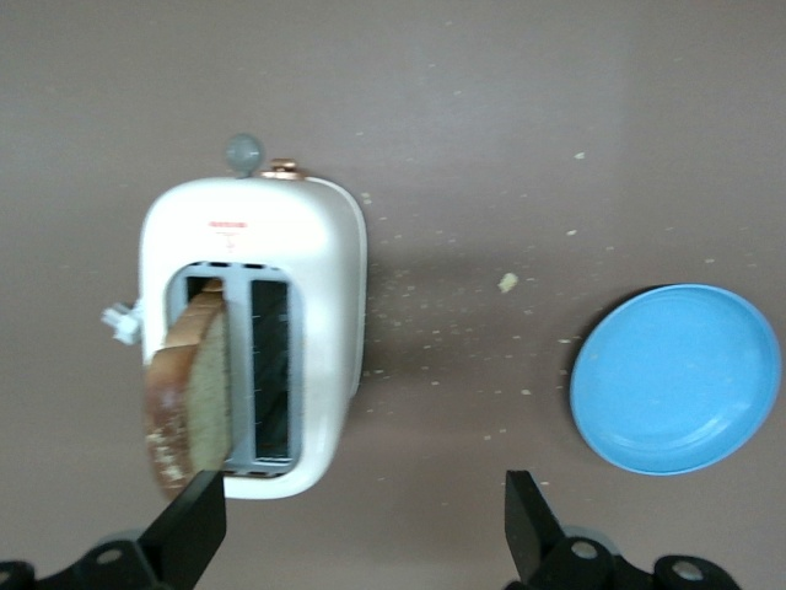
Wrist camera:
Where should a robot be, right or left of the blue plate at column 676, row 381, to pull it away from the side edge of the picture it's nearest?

Left

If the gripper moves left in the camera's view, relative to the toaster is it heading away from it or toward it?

Toward it

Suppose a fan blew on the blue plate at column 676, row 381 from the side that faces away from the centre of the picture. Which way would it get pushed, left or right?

Left

